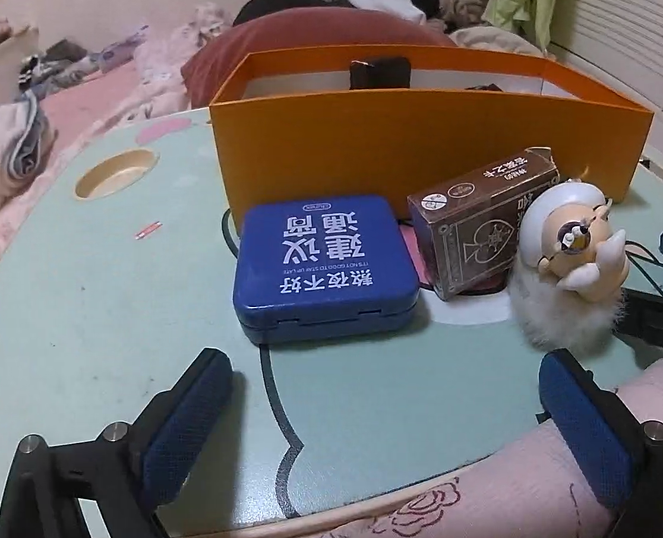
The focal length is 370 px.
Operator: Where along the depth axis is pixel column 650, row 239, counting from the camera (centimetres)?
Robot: 15.4 cm
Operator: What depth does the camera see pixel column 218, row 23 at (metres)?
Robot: 0.939 m
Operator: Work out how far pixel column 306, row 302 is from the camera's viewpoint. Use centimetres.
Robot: 11.4 cm
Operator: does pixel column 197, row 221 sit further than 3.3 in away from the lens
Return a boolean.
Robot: true
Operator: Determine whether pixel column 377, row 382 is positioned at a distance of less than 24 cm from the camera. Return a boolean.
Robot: true
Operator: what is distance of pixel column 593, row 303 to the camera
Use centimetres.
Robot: 9.3 cm
